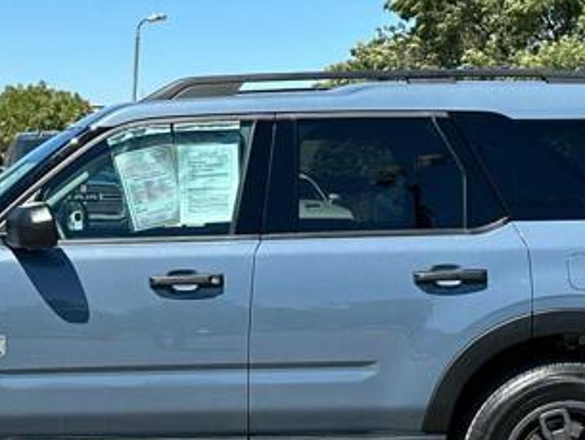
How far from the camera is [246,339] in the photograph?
15.6 feet

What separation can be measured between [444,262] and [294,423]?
89 cm

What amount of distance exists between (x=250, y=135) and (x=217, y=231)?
0.44 meters

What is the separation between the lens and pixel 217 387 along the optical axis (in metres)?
4.76

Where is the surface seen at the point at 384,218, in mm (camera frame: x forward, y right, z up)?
(5007, 378, 6)

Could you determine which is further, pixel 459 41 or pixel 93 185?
pixel 459 41

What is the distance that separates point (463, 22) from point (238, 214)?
3112 centimetres

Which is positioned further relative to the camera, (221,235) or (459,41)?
(459,41)

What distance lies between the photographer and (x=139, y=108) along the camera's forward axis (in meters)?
5.07

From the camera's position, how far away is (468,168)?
16.7ft

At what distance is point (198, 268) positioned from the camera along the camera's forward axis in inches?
188

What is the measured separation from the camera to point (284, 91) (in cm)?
525

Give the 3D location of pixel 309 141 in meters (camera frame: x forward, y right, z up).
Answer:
(5.05, 0.07, 0.33)

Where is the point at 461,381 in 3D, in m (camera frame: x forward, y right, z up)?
(4.91, 0.68, -0.66)

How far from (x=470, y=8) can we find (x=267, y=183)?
3092cm

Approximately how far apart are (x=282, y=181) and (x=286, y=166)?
67 millimetres

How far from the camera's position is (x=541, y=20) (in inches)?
1314

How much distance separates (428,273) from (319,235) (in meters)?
0.47

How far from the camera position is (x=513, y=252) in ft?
16.3

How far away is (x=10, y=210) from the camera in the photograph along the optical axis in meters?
4.82
